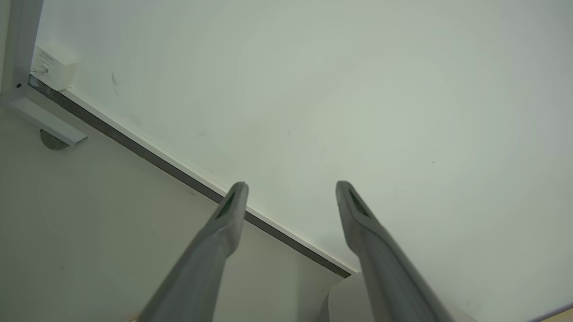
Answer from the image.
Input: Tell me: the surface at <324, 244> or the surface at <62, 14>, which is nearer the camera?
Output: the surface at <62, 14>
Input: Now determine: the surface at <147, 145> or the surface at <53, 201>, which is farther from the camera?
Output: the surface at <147, 145>
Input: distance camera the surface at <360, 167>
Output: 69.4 centimeters
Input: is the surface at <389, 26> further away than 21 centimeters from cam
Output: yes
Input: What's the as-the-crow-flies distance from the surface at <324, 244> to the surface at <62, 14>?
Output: 107.5 centimeters
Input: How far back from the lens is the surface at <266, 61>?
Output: 55.0 centimeters
